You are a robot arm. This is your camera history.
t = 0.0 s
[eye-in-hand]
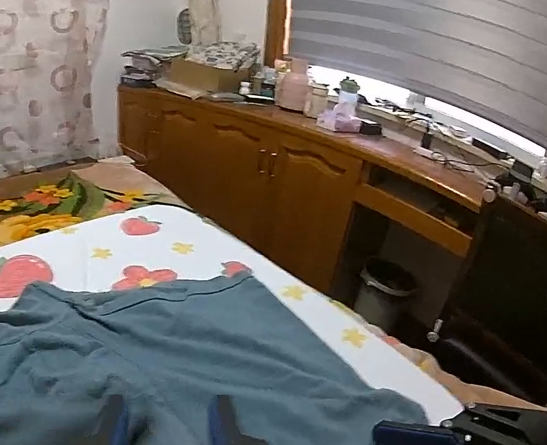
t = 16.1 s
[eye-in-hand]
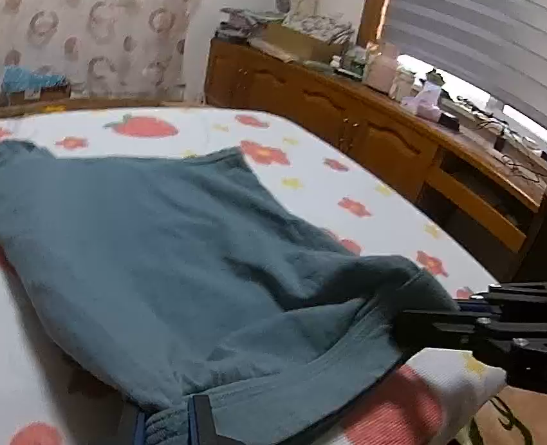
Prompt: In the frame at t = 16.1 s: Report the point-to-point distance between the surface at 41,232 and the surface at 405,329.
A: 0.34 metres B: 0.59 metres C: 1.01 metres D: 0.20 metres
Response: D

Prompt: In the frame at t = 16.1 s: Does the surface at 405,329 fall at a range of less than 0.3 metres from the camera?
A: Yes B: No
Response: A

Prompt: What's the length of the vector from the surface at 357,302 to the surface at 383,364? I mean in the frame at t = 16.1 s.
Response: 0.04 metres

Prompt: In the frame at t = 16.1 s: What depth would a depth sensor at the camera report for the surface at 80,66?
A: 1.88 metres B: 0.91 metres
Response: A

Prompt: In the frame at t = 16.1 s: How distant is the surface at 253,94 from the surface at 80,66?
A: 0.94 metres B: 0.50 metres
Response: A

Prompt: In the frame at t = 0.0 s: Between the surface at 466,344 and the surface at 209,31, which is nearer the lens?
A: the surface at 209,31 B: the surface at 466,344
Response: B

